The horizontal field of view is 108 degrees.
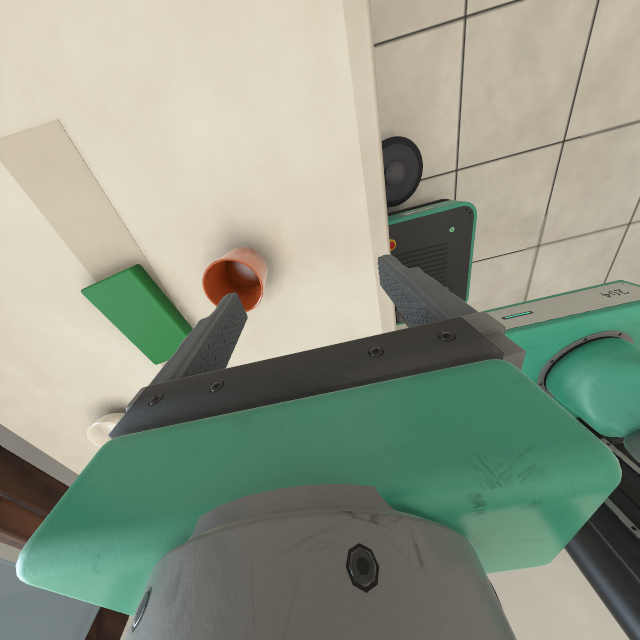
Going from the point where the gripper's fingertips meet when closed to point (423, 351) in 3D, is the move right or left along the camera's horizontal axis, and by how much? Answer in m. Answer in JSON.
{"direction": "right", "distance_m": 0.037}

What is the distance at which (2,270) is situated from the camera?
36.8cm

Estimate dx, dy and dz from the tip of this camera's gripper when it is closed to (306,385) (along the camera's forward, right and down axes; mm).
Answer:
(-120, 5, 43)

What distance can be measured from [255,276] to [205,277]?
93mm

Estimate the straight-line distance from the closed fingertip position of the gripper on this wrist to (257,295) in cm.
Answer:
19.5

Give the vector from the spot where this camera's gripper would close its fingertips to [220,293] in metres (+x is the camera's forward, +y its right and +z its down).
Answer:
(0.164, -0.141, -0.015)

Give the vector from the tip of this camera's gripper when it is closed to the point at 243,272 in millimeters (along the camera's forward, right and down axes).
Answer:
(201, -118, -54)

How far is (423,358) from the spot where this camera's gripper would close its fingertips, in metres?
0.13

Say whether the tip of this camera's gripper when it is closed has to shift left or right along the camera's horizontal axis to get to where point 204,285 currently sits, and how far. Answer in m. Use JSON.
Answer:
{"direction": "left", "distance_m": 0.147}

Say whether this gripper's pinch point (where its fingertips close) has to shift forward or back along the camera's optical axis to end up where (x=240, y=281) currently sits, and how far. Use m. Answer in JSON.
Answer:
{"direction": "forward", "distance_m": 0.208}

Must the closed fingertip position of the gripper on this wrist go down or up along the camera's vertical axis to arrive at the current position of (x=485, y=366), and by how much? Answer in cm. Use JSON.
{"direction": "down", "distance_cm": 3.6}

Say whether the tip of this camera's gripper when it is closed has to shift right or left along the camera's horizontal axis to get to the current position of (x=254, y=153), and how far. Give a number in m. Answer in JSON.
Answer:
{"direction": "left", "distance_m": 0.080}

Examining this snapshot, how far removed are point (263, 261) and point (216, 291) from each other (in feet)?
0.28

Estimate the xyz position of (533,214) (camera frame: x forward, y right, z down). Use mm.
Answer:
(1206, 1108, -548)

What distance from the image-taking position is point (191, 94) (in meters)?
0.28

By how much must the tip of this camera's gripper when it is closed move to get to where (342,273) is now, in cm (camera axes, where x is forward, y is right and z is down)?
(22.1, 4.8, -5.6)

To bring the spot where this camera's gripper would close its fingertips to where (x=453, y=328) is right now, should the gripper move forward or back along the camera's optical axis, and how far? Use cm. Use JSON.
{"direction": "back", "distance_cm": 11.4}

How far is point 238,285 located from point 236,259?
0.10 m

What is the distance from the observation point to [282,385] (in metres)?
0.07

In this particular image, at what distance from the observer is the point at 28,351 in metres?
0.45
